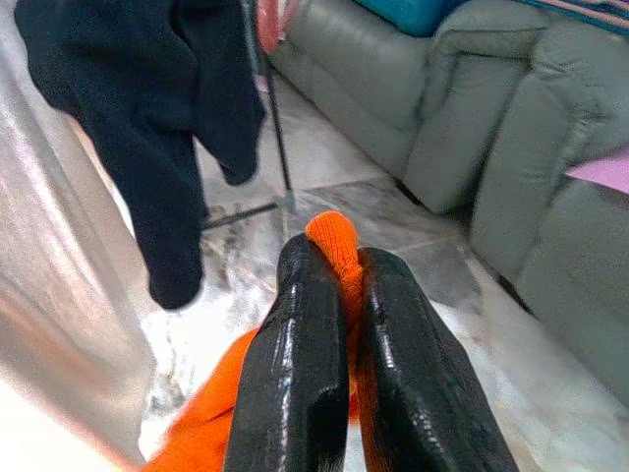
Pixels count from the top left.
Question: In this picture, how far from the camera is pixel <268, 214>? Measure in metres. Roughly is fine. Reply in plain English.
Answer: The scene depth at pixel <268, 214> is 1.15 metres.

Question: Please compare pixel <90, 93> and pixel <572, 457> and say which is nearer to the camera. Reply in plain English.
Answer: Between pixel <90, 93> and pixel <572, 457>, the lens is nearest to pixel <90, 93>.

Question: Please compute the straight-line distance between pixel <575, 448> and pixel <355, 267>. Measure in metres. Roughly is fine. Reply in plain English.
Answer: The estimated distance from pixel <355, 267> to pixel <575, 448> is 0.95 metres.

